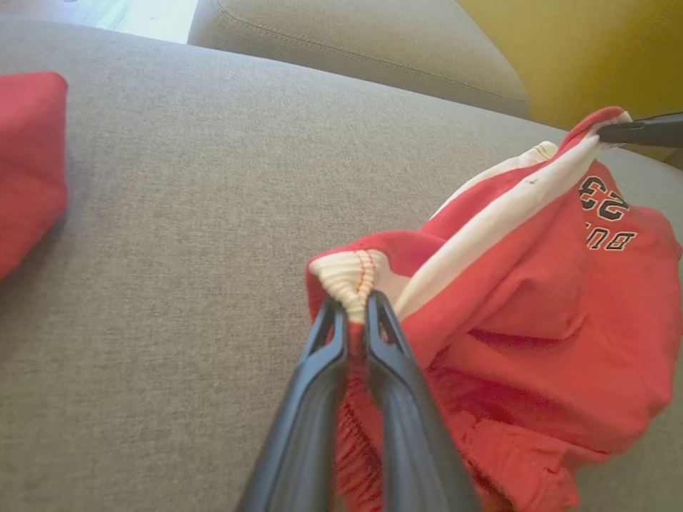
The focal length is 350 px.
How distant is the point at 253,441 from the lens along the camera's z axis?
12.1cm

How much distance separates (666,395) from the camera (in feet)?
0.436

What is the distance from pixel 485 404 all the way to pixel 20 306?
17.7 cm

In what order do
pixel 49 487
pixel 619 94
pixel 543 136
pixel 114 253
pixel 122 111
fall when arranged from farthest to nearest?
pixel 619 94 > pixel 543 136 > pixel 122 111 > pixel 114 253 > pixel 49 487

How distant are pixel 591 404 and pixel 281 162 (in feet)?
0.640

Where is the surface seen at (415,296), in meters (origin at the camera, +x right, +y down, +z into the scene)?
(0.025, 0.014, 0.116)

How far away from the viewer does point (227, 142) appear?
0.699 ft

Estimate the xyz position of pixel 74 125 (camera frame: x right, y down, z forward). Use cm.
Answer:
(-14.3, -7.0, 18.9)

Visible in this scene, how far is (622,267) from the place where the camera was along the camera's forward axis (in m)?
0.187

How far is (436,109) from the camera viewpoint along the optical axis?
337 mm

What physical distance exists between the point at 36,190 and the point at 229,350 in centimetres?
9.4

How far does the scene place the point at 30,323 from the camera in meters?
0.124

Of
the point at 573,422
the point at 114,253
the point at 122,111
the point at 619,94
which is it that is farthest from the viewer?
the point at 619,94

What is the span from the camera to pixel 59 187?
5.70 inches

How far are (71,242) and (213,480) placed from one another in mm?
112

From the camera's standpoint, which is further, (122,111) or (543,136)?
(543,136)

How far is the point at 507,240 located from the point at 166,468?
0.495 feet

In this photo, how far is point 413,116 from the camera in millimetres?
308

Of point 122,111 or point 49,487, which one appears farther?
point 122,111

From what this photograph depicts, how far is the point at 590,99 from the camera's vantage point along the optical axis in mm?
586

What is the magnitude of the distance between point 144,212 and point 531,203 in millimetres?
178

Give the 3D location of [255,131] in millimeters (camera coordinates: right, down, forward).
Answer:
(-55, -80, 228)
